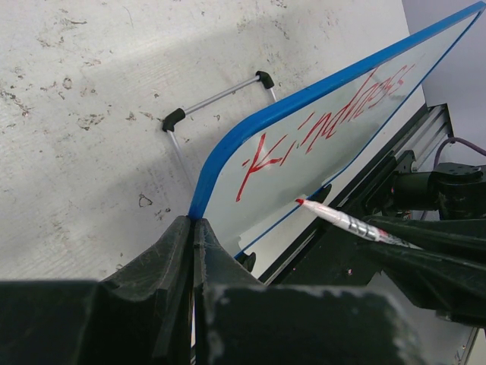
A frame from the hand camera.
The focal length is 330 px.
Operator: From the camera's view, is it untrue that the marker at pixel x=346, y=222 is not to the right of the red lettering at pixel x=257, y=166?
Robot: yes
Operator: After rotating the image 180 degrees, would the marker at pixel x=346, y=222 be shown higher than the red lettering at pixel x=257, y=166?
Robot: yes
Operator: If the robot pushed the marker at pixel x=346, y=222 sideways toward the red lettering at pixel x=257, y=166, would it push to the left or right, as seen by the camera?
Robot: left
